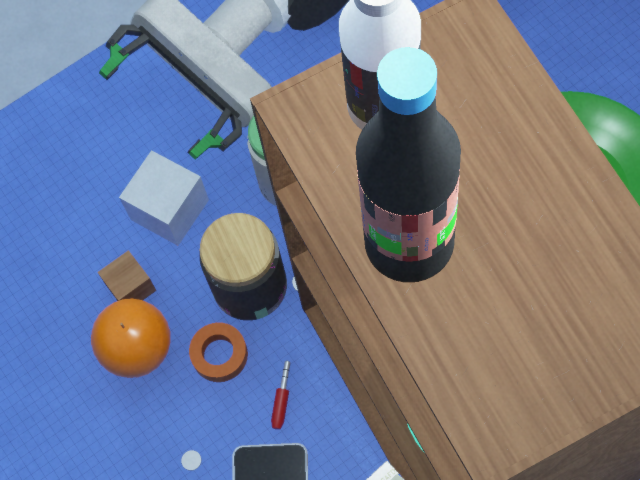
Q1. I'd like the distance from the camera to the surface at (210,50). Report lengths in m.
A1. 1.34 m

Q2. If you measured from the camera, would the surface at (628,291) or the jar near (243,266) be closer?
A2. the surface at (628,291)

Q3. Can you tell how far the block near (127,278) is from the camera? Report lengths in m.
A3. 1.35 m

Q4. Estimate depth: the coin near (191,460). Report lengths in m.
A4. 1.31 m

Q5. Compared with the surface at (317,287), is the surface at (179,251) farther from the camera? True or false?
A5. true

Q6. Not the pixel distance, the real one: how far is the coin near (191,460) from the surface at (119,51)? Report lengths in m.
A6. 0.41 m

